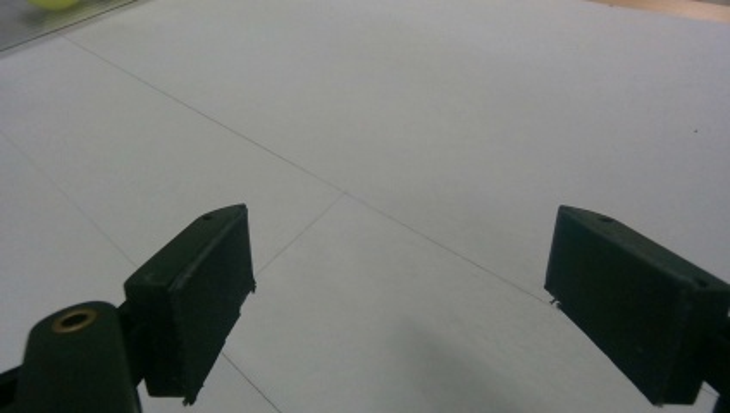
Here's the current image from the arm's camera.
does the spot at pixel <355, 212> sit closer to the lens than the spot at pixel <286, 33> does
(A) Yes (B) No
(A)
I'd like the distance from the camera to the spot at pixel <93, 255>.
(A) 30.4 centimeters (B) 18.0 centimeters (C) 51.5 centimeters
(B)
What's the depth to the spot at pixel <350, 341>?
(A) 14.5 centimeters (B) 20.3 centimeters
(A)
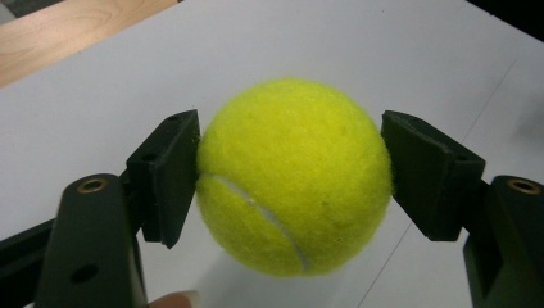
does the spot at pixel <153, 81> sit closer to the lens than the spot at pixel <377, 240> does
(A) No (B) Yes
(A)
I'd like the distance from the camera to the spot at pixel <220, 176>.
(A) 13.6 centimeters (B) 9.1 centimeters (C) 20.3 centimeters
(B)
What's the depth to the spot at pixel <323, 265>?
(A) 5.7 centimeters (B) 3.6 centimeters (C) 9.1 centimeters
(C)
